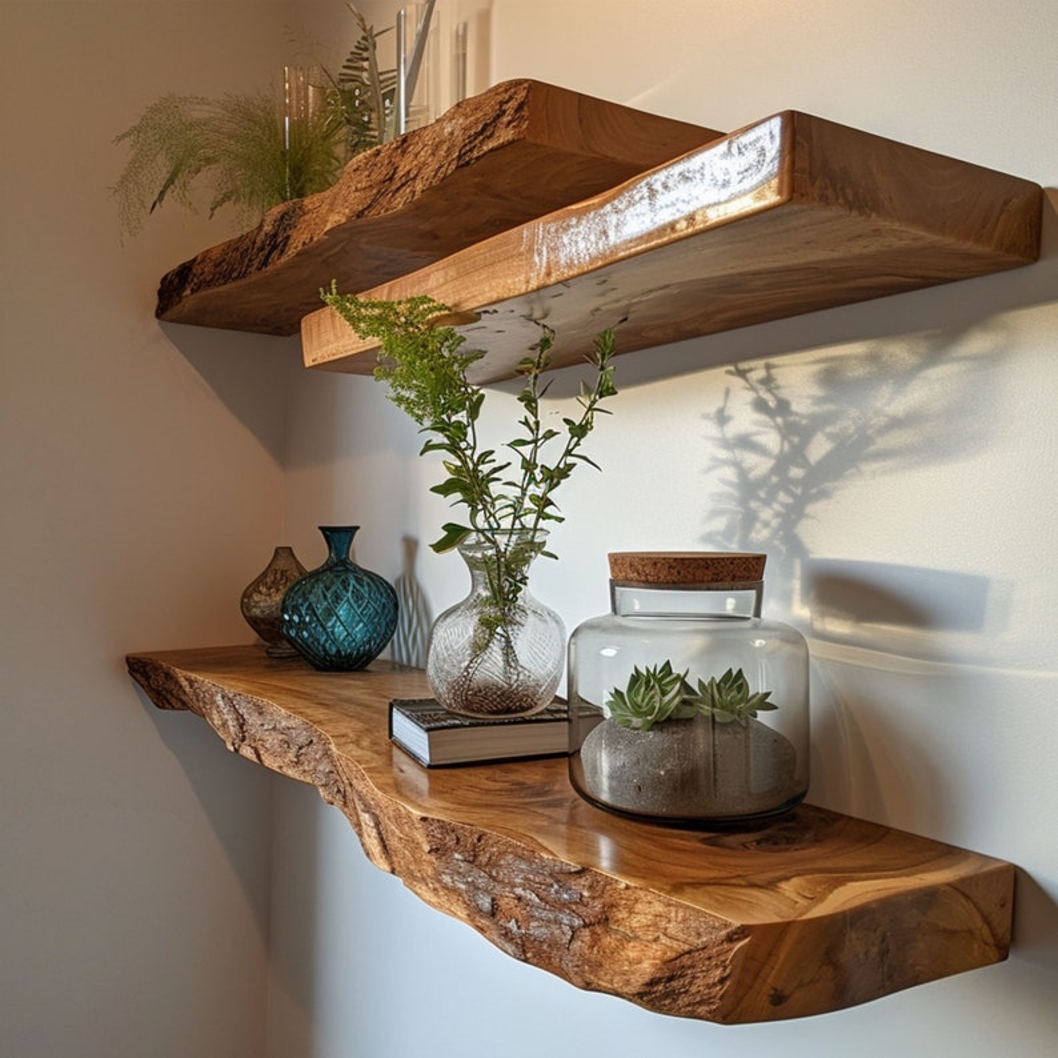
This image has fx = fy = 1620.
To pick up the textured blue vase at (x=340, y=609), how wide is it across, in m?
0.12
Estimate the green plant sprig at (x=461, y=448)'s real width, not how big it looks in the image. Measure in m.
0.16
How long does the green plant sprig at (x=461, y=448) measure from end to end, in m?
0.30
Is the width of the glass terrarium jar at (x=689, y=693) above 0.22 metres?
No.
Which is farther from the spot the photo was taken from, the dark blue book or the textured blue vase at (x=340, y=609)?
textured blue vase
